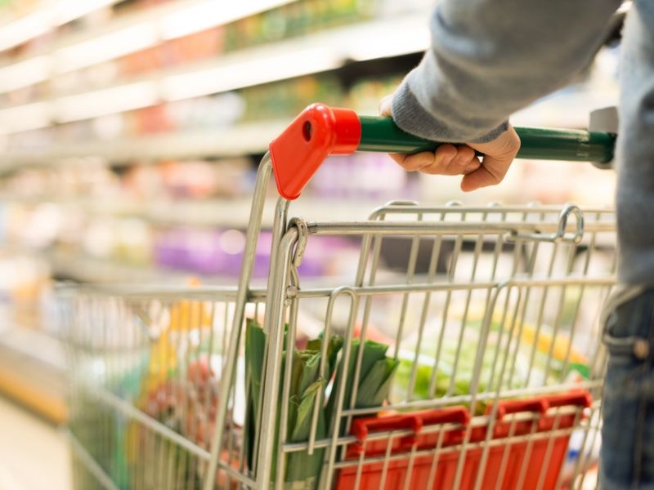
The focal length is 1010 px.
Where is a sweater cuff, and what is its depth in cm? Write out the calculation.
Location: (432, 124)
Endpoints: (391, 105), (491, 140)
Size in pixels = sqrt((491 - 391)**2 + (140 - 105)**2) = 106 px
Real size ~ 9.6 cm
Depth = focal length * real size / size in pixels = 1010 * 9.6 / 106 = 91.5 cm
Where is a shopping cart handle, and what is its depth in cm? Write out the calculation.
Location: (390, 138)
Endpoints: (270, 145), (613, 140)
Size in pixels = sqrt((613 - 270)**2 + (145 - 140)**2) = 343 px
Real size ~ 31.8 cm
Depth = focal length * real size / size in pixels = 1010 * 31.8 / 343 = 93.6 cm
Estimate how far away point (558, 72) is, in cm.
82.9
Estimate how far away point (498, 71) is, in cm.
81.8
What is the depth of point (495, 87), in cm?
83.1
